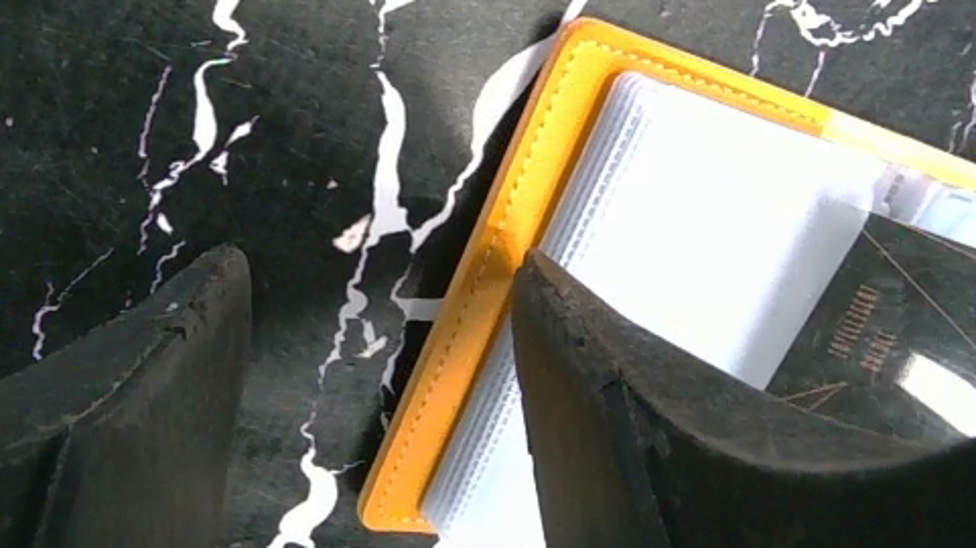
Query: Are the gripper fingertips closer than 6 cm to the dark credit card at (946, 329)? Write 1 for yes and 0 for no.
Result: 0
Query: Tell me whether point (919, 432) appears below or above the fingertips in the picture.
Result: Point (919, 432) appears below the fingertips in the picture.
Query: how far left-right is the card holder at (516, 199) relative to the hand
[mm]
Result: For the card holder at (516, 199): 24 mm to the right.
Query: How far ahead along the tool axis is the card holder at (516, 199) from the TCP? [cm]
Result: The card holder at (516, 199) is 1.1 cm ahead.
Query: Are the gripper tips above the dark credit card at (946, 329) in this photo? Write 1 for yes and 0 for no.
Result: 1.
